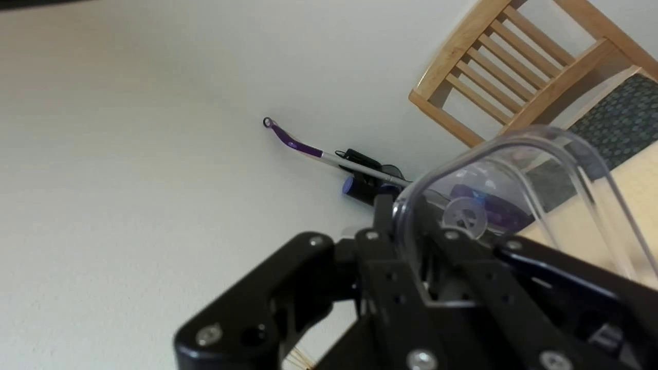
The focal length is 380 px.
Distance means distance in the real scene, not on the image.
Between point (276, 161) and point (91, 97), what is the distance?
1.749 feet

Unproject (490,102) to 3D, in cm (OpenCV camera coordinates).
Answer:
(50.7, -26.7, 120.3)

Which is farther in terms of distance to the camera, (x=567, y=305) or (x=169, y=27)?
(x=169, y=27)

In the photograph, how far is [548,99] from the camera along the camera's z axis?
44.58 inches

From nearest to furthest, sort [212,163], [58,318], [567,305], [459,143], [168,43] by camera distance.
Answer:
[567,305] → [58,318] → [212,163] → [168,43] → [459,143]

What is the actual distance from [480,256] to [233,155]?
1.09 m

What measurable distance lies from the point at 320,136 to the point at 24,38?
872 mm

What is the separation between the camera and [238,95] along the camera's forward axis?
1.28 m

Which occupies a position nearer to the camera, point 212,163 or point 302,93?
point 212,163

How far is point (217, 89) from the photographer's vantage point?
4.174 ft

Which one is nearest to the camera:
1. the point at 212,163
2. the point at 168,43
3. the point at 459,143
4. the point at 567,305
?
the point at 567,305

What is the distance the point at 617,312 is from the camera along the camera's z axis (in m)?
0.10

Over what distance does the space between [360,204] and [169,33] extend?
2.714 ft

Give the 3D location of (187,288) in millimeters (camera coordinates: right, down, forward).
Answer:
(-309, 221, 810)

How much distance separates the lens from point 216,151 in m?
1.12

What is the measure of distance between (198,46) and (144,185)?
1.689 feet

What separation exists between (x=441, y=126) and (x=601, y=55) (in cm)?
45.8

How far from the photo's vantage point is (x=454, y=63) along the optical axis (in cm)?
111.7

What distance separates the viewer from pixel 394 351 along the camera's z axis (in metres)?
0.07

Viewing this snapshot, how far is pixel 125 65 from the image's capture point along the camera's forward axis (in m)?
1.14

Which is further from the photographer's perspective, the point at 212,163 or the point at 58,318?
the point at 212,163

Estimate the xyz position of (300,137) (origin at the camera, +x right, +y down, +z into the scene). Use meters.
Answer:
(-0.109, -0.173, 1.351)

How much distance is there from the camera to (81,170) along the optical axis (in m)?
0.86
